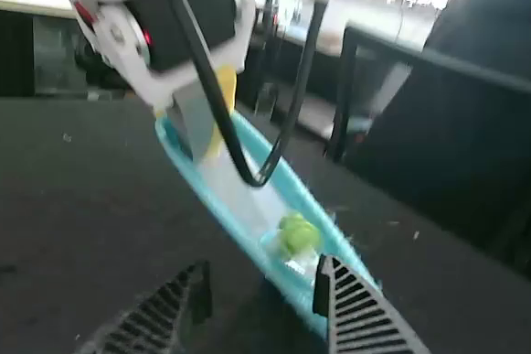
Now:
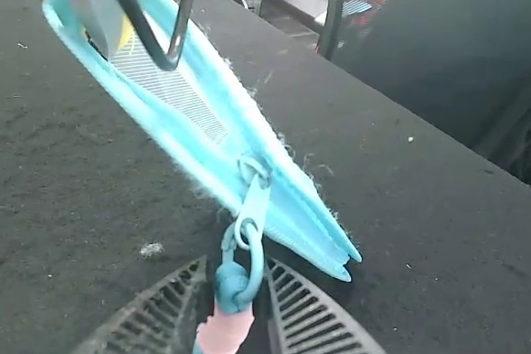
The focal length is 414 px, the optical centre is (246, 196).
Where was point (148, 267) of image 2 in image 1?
hidden
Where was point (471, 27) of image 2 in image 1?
[463, 144]
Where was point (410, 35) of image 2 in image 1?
[408, 148]
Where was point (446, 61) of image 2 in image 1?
[442, 172]
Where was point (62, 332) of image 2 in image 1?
out of view
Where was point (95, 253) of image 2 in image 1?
hidden
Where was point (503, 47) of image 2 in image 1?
[493, 161]
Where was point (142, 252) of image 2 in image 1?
hidden
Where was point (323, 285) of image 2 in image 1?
out of view
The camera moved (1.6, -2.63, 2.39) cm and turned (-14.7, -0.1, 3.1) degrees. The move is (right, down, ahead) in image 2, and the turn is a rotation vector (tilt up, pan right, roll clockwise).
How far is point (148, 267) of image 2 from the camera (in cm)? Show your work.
Same point in image 1: hidden, so can't triangulate
Estimated depth ≈ 26.8 cm
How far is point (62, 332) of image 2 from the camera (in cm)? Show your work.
Same point in image 1: out of view, so can't triangulate
Estimated depth ≈ 23.0 cm
